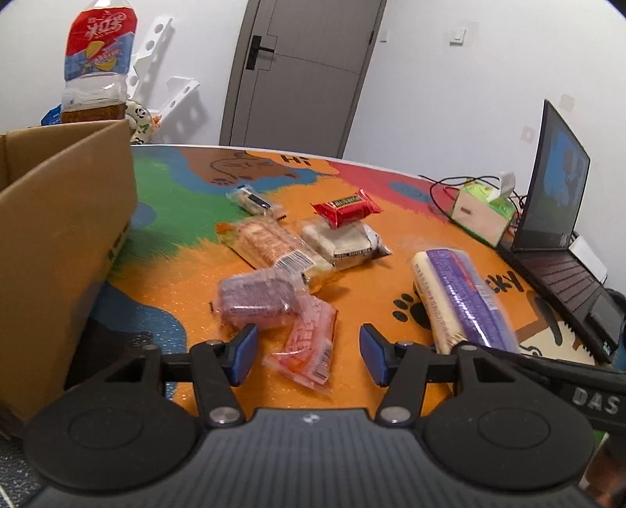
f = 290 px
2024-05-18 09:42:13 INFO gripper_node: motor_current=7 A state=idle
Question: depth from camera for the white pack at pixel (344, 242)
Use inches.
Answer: 9.7

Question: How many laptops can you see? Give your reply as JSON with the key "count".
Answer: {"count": 1}

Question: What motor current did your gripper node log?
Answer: The gripper node logged a motor current of 7 A.

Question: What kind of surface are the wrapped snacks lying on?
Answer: A colourful, cartoon-patterned tabletop

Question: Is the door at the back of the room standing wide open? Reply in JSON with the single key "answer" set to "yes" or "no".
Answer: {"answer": "no"}

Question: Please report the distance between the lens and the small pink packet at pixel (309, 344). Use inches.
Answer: 6.0

